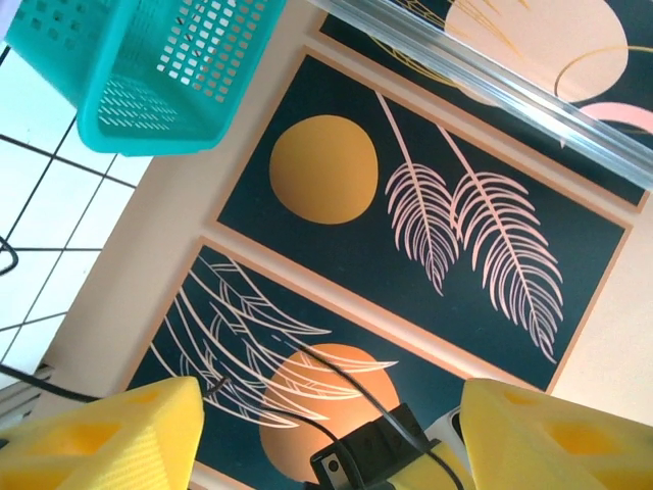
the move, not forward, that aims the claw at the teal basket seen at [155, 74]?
To center the teal basket on the tool axis, the gripper moves 7.4 inches to the left and 1.9 inches up.
